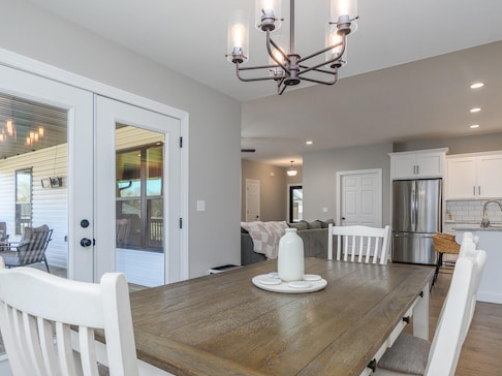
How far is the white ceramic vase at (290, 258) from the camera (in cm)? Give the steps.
Edge pixels: (289, 227), (289, 281)
Physical size ≈ 26.2 cm
Size in the image = 281 − 227 = 54 px
Focal length ≈ 320 px
Distance = focal length × physical size / size in the image = 320 × 26.2 / 54 = 155.3 cm
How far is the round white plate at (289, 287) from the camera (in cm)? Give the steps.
Edge pixels: (251, 281), (327, 285)
Physical size ≈ 34.6 cm
Size in the image = √((327 − 251)² + (285 − 281)²) = 76 px
Distance = focal length × physical size / size in the image = 320 × 34.6 / 76 = 145.7 cm
